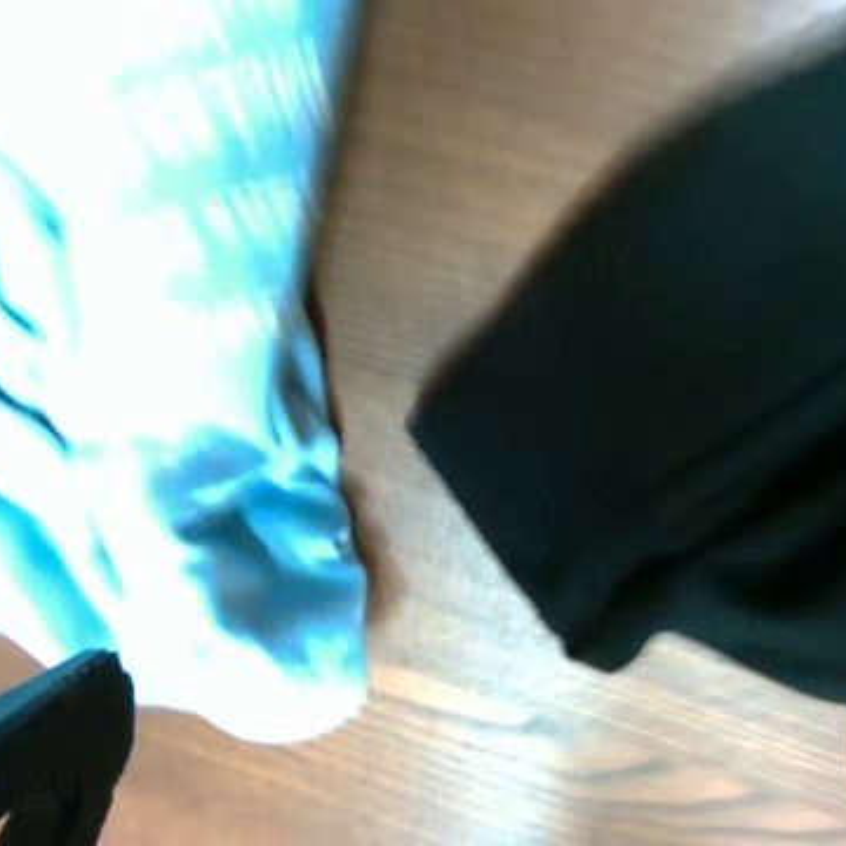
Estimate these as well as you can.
end effector lateral offset to the black cloth at pixel column 835, row 421 ... 7.4 centimeters to the right
gap fingertips the blue cloth at pixel column 36, row 168 ... 14.0 centimeters
the black cloth at pixel column 835, row 421 depth along approach from the fingertips ... 7.9 centimeters
